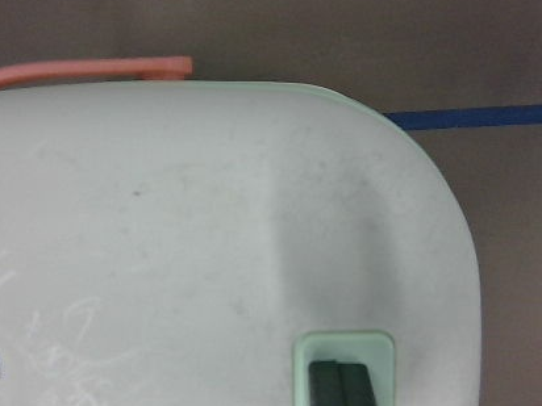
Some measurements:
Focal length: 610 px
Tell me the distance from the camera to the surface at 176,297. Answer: 6.0 in
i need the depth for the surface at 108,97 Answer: 6.2 in
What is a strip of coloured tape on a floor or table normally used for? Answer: It is normally used to mark out a line or boundary.
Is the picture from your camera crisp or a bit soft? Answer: It is a bit soft and grainy, with little fine detail.
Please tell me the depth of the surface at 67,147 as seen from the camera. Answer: 6.0 in
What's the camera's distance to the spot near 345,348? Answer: 6.0 in
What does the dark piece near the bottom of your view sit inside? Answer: It sits inside a pale green rounded frame on the white surface.
